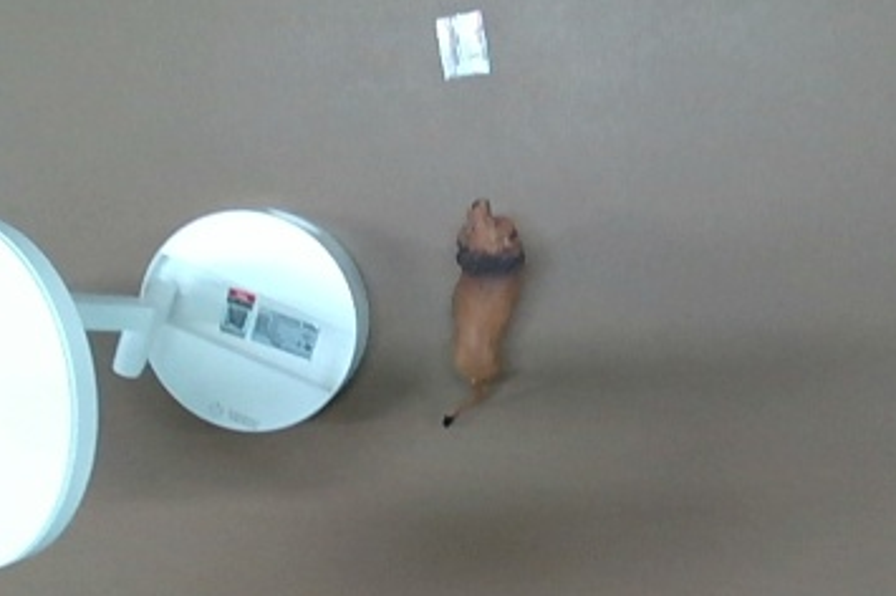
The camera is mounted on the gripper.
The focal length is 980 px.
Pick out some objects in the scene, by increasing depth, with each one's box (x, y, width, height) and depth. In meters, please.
brown animal figurine: [444, 200, 81, 227]; 0.457 m
small white packet: [437, 10, 53, 71]; 0.505 m

